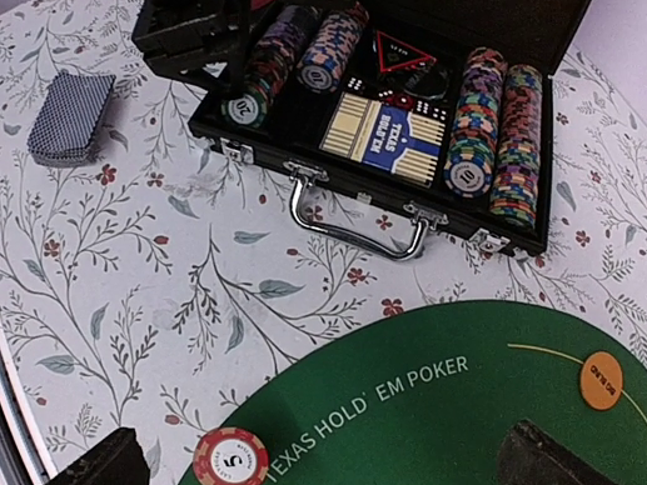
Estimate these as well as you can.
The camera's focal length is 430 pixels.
If I'm looking through this camera, how far away is pixel (178,194) (mm)? A rough figure will do. Answer in a sentence.
Answer: The depth of pixel (178,194) is 323 mm.
how far away is pixel (641,400) from the camera in this shot
I need it in mm. A rough figure will do. Answer in a sentence.
Answer: Measured from the camera, pixel (641,400) is 288 mm away.
Pixel (200,134) is how far from the camera (mm)? A rough figure will do. Answer in a sentence.
Answer: The camera's distance to pixel (200,134) comes out to 319 mm.
How far away does pixel (93,211) sit from the point where this was shot (mm)? A rough figure will do. Answer in a sentence.
Answer: In this image, the depth of pixel (93,211) is roughly 310 mm.
